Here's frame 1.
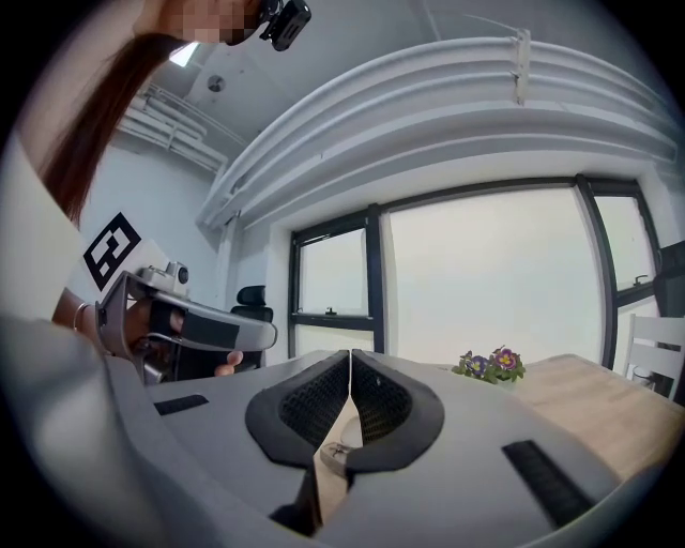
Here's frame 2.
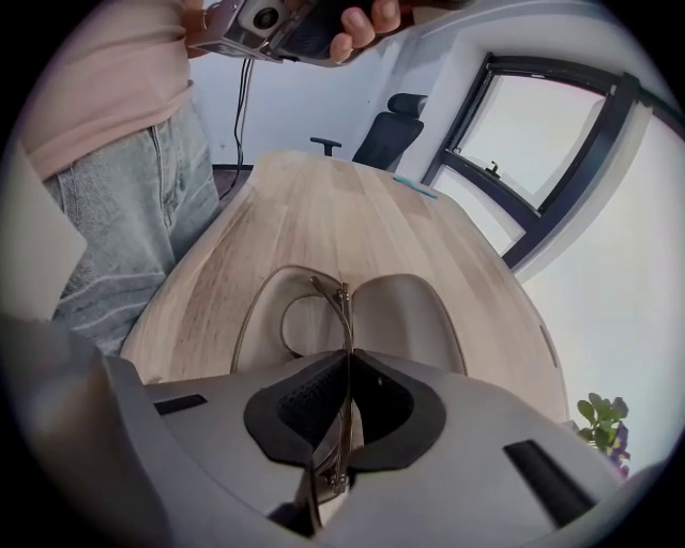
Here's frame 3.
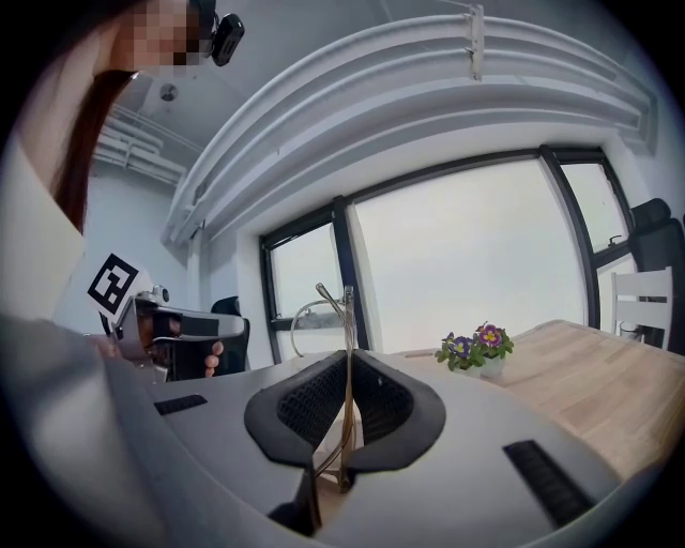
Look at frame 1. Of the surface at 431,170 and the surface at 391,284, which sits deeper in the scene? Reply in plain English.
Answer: Seen from the camera, of the surface at 431,170 and the surface at 391,284 the further one is the surface at 391,284.
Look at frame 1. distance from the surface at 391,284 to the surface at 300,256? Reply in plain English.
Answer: The estimated distance from the surface at 300,256 to the surface at 391,284 is 0.958 metres.
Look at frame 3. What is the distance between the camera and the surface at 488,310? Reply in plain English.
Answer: As far as I can tell, the surface at 488,310 is 0.789 metres from the camera.
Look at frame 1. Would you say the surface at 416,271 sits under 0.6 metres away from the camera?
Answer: nope
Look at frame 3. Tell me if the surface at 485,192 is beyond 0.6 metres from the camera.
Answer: yep
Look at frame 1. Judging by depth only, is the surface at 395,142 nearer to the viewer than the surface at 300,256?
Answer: yep
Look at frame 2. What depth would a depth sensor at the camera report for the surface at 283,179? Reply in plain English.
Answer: Seen from the camera, the surface at 283,179 lies at a depth of 0.301 metres.
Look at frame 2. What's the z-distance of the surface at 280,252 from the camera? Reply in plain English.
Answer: The surface at 280,252 appears at a camera distance of 0.182 metres.
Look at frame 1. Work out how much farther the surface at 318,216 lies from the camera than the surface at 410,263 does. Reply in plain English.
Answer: Along the depth axis, the surface at 318,216 lies beyond the surface at 410,263 by 0.292 metres.
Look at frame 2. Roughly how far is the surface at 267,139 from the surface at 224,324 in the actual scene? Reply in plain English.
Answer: The distance separating the surface at 267,139 and the surface at 224,324 is roughly 1.869 metres.
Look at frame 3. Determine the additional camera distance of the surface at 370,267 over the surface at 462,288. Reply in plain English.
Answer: With the surface at 462,288 set to zero depth, the surface at 370,267 sits at 0.263 metres.
